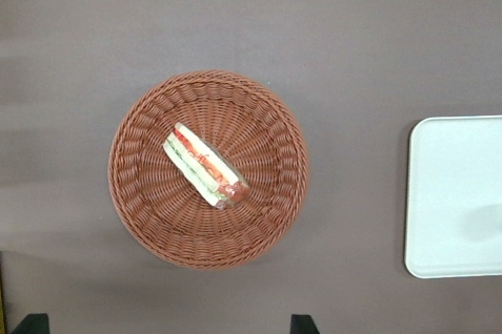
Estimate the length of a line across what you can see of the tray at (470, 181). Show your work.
Real size ≈ 25.8 cm
Endpoints: (470, 117), (470, 275)
Size in pixels = 275 - 117 = 158 px
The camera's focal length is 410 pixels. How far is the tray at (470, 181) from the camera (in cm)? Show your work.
Distance from the camera = focal length · real size / size in pixels = 410 · 25.8 / 158 = 66.9 cm
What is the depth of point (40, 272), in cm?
65.7
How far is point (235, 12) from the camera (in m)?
0.599
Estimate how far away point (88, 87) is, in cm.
61.3
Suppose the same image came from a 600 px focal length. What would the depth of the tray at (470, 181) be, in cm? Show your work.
Distance from the camera = focal length · real size / size in pixels = 600 · 25.8 / 158 = 98.0 cm
